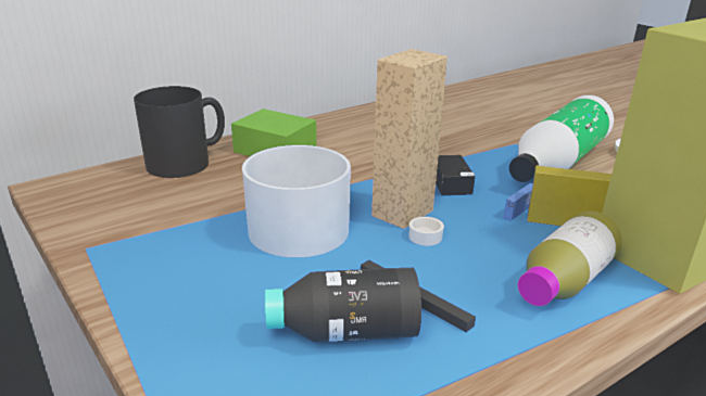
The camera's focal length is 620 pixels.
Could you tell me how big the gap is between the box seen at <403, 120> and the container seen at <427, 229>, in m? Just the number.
0.008
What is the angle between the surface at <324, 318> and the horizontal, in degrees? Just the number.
72
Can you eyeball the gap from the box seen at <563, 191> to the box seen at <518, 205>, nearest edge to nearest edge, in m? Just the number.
0.005
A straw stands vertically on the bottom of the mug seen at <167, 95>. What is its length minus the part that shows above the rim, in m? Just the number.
0.083
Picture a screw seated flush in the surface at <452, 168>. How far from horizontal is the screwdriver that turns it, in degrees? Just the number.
90
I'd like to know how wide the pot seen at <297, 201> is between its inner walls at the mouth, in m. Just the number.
0.098
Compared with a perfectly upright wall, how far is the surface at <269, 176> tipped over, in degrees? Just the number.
0
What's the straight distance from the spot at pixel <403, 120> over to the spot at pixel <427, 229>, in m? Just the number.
0.116
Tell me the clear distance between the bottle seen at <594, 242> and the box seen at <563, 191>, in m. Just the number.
0.050
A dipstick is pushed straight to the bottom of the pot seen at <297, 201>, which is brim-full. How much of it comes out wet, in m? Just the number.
0.064
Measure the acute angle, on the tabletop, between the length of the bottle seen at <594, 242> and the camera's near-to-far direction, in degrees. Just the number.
41
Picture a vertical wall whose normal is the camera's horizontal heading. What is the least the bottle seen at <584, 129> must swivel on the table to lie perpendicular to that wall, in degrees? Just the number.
37
